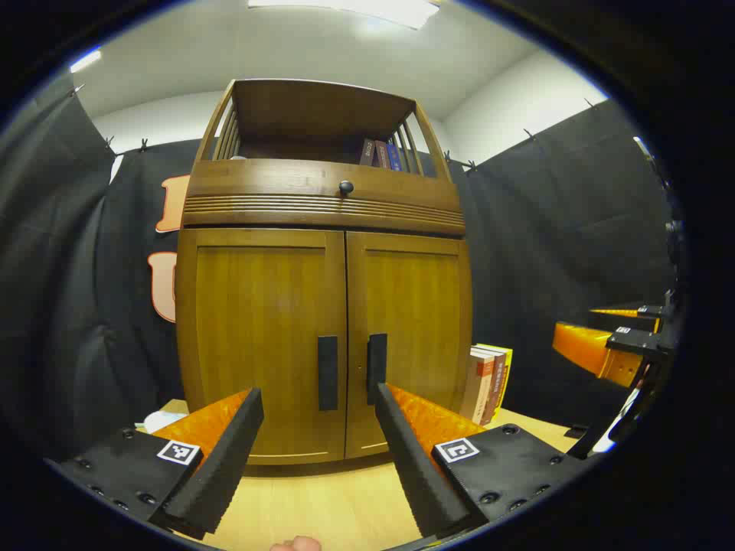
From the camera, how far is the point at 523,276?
Its depth is about 39.9 inches.
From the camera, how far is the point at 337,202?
Its depth is about 15.8 inches.
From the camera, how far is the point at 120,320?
Its depth is about 24.7 inches.
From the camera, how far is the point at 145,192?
Its depth is about 28.8 inches.
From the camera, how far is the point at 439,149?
Its depth is about 22.0 inches.
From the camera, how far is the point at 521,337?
Its depth is about 38.3 inches.
